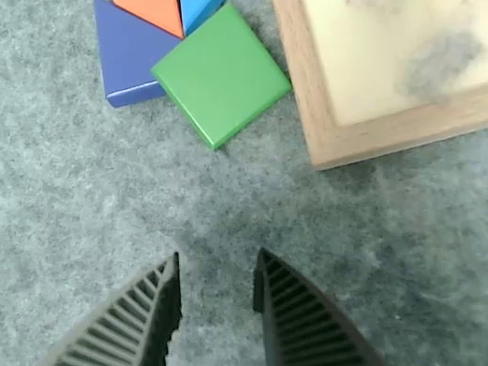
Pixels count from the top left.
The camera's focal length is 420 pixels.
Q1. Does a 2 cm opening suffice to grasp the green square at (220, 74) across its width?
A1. no

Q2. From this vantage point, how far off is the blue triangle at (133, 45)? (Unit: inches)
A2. Its depth is about 6.3 in.

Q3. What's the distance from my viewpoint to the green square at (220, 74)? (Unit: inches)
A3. I'd estimate 5.6 in.

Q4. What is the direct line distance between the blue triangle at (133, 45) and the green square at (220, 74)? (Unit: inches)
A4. Looks like 1.6 in.

